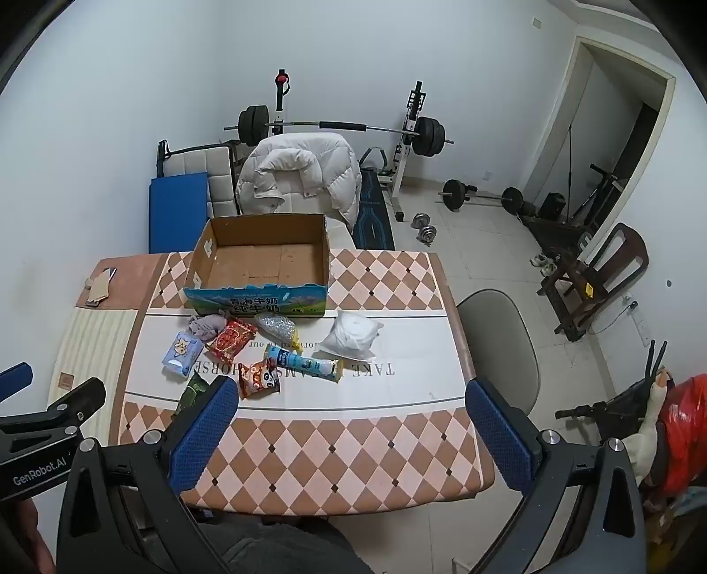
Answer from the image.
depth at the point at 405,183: 2.37 m
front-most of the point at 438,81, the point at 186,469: the point at 186,469
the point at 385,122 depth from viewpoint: 1.85 m
